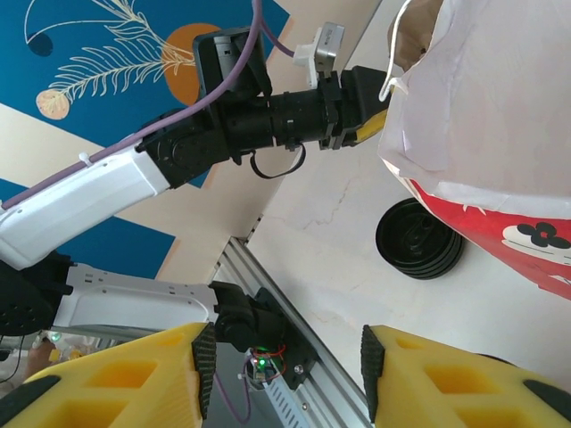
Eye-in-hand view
Q1. How far would my fingertips travel in a straight line to get to the bag @ [482, 107] (m)? Reply in plain English.
A1. The bag @ [482, 107] is 0.237 metres away.

